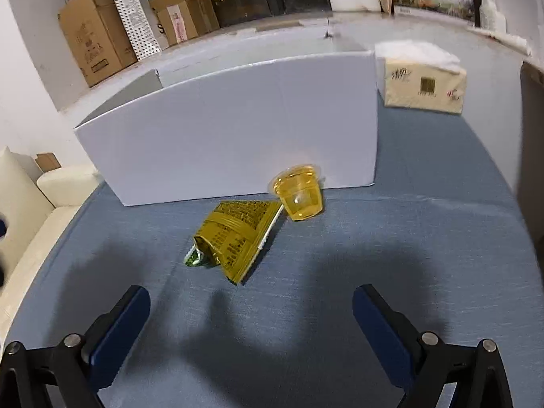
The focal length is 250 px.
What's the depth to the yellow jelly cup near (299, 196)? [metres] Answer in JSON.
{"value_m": 0.185}

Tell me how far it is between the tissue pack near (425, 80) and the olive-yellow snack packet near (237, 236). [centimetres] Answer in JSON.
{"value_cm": 33.0}

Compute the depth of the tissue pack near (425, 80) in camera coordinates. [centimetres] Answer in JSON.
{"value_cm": 23.5}

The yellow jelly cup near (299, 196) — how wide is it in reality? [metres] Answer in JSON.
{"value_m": 0.036}

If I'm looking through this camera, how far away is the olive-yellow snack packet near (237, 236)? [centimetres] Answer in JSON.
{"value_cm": 17.0}

